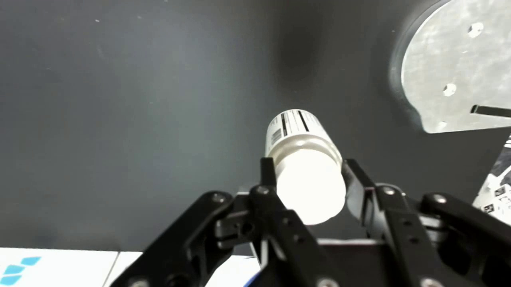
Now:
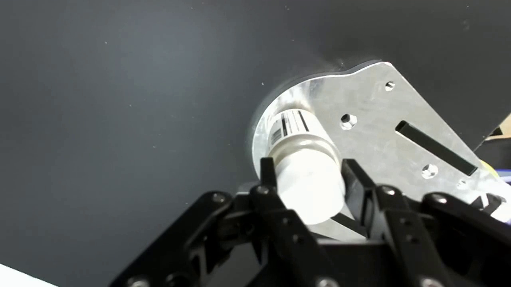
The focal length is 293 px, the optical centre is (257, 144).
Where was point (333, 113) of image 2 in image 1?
[460, 28]
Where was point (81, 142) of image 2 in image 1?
[262, 135]
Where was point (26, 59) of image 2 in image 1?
[212, 89]
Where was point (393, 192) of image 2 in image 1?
on the gripper
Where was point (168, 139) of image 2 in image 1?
[326, 106]
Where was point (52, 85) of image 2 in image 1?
[233, 101]
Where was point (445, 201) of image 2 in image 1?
on the gripper
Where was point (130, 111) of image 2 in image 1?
[294, 96]
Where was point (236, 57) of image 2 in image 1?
[366, 19]
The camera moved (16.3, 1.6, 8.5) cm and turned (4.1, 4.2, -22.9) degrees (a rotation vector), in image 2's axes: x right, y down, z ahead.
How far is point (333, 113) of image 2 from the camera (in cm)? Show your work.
Same point in image 1: (460, 28)
Lens distortion: small
With the camera's turn undone = (460, 28) rotated by (-4.1, -4.2, 22.9) degrees = (450, 134)
Shift in x = 450 − 333 = 117 px
Pixels from centre = 450 − 257 = 193 px
Depth = (focal length × move right − pixels from centre × move ahead) ÷ shift = (293 × 16.3 − 193 × 8.5) ÷ 117 = (4775.9 − 1640.5) ÷ 117 = 3135.4 ÷ 117 = 26.8 cm
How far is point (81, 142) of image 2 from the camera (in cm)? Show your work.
Same point in image 1: (262, 135)
Lens distortion: small
With the camera's turn undone = (262, 135) rotated by (-4.1, -4.2, 22.9) degrees = (240, 154)
Shift in x = 240 − 81 = 159 px
Pixels from centre = 240 − 257 = -17 px
Depth = (focal length × move right − pixels from centre × move ahead) ÷ shift = (293 × 16.3 − (-17) × 8.5) ÷ 159 = (4775.9 − (-144.5)) ÷ 159 = 4920.4 ÷ 159 = 30.9 cm
